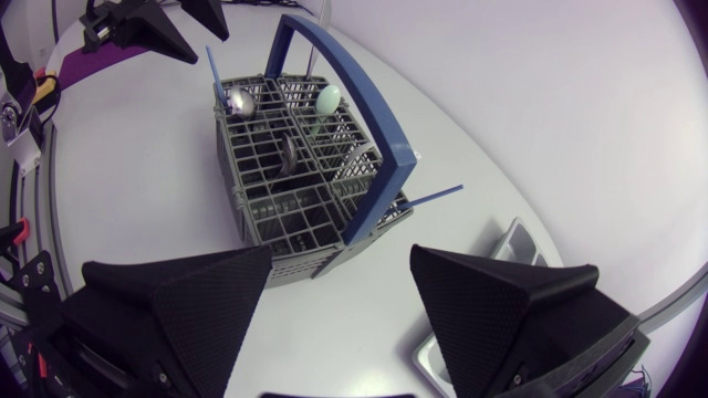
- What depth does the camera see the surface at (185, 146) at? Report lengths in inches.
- 12.5 inches
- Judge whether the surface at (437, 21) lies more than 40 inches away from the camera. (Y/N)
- N
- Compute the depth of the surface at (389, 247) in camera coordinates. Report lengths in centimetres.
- 34.8 centimetres
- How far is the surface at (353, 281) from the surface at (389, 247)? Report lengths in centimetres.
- 7.9 centimetres
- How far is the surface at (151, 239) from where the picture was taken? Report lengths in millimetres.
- 231 millimetres
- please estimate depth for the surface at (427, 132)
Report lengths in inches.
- 22.2 inches
